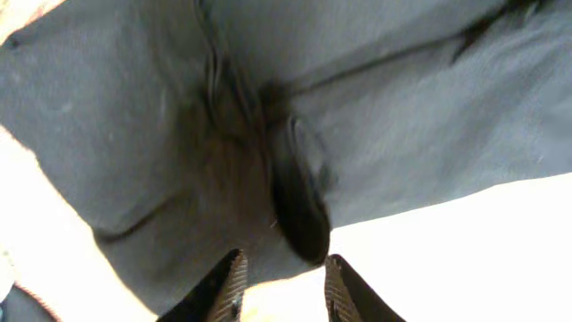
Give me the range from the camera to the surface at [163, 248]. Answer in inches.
8.7 inches.
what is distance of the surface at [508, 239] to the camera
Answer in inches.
8.8 inches.
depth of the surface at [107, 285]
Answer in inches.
9.8 inches.
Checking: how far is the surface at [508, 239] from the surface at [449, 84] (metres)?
0.145 metres.
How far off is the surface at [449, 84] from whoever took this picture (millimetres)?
163 millimetres.
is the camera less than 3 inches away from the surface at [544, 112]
No.
